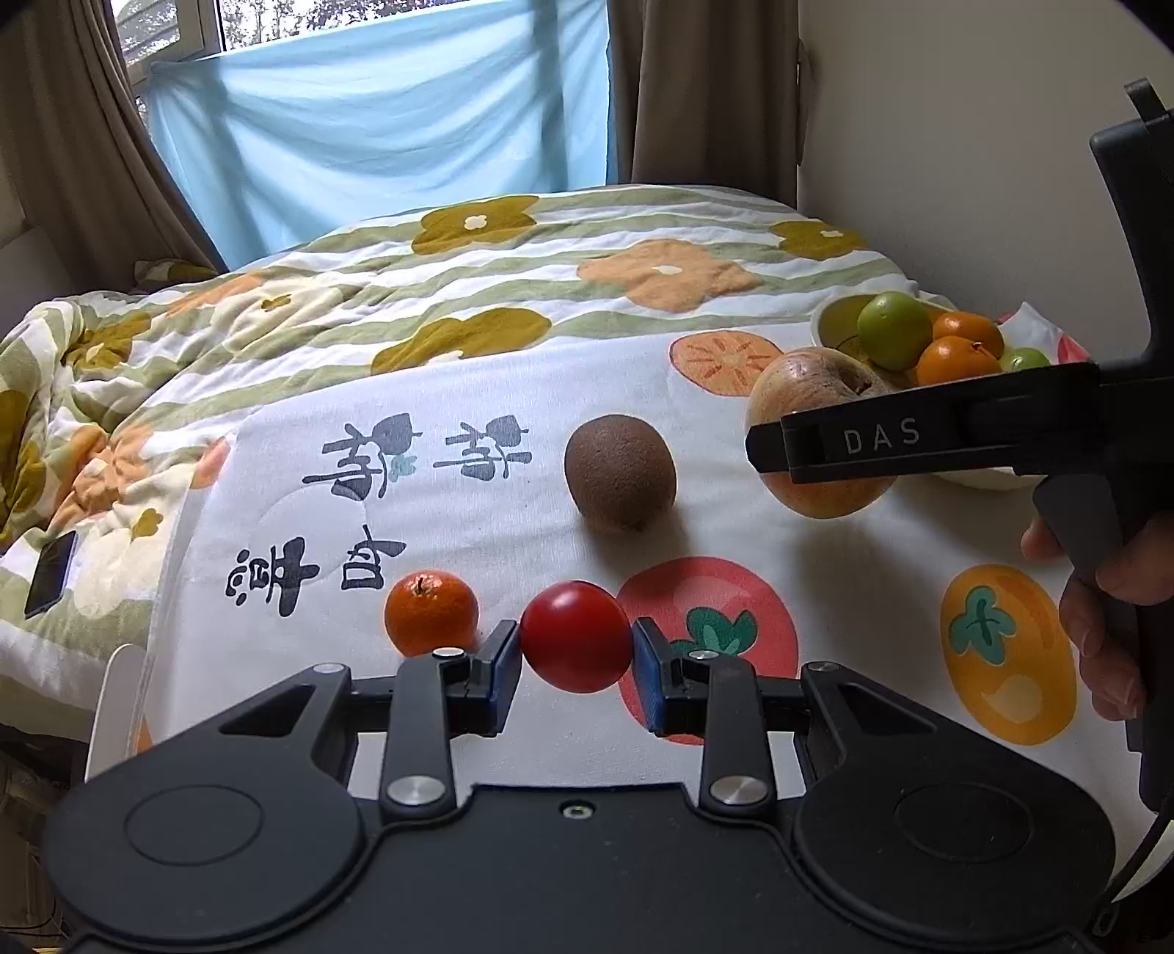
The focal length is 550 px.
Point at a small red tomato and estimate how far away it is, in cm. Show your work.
Pixel: (577, 634)
Opposite edges: (567, 582), (583, 693)
Apparent span = √((583 - 567)² + (693 - 582)²) = 112 px
Real span ≈ 2.9 cm
Depth = focal length × real span / apparent span = 550 × 2.9 / 112 = 14.2 cm
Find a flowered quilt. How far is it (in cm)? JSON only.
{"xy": [124, 395], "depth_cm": 69.3}
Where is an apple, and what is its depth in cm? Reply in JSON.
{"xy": [805, 379], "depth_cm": 19.0}
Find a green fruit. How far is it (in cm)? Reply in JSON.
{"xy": [894, 326], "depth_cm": 29.0}
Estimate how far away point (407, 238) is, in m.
1.017
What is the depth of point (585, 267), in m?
0.844
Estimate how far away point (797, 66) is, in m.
0.992
